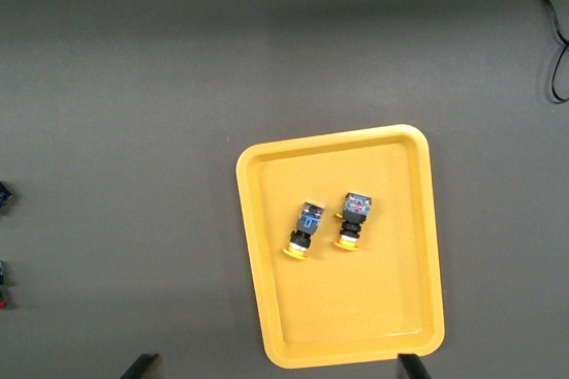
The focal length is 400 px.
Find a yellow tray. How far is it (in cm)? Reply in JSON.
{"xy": [340, 306], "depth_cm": 60.9}
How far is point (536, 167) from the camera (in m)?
0.556
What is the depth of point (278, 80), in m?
0.565
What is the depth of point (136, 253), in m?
0.621
